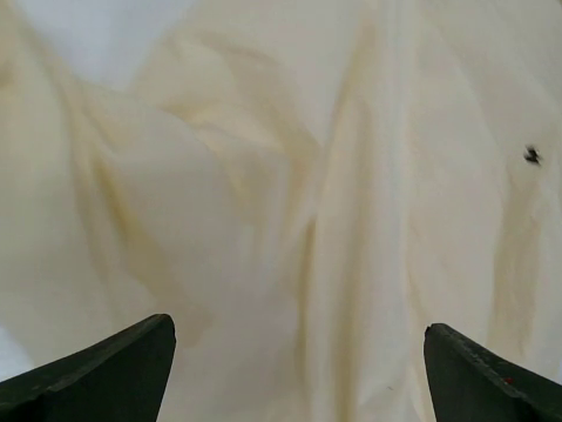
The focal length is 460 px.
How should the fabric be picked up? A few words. Pinch a raised fold gently
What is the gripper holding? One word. Nothing
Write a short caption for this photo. Rumpled cream fabric lies beneath two black gripper fingers.
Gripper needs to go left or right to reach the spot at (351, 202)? right
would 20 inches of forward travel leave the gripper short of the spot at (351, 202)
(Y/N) N
